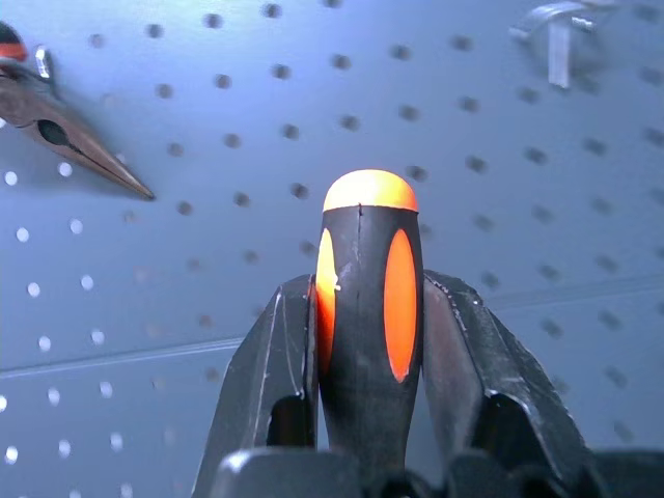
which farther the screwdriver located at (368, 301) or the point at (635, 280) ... The point at (635, 280)
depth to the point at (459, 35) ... 15.8 cm
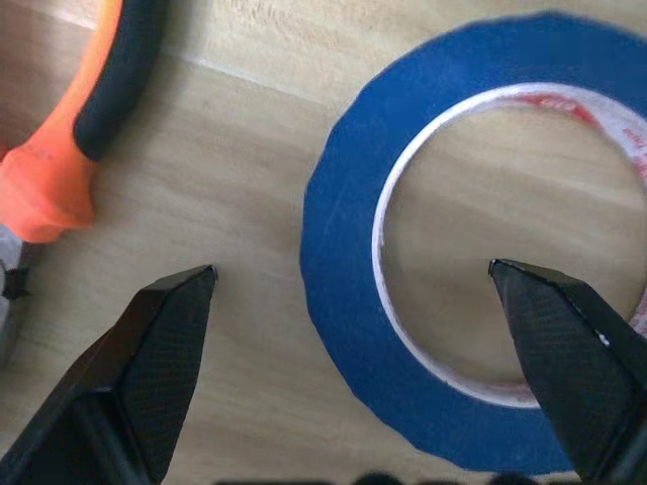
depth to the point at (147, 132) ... 10.5 cm
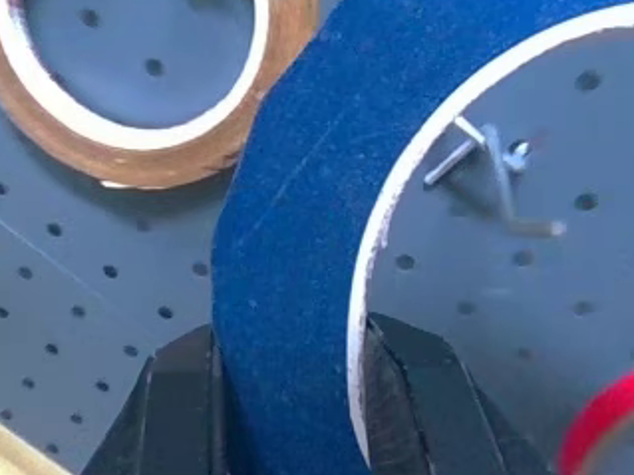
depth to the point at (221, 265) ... 9.4 cm
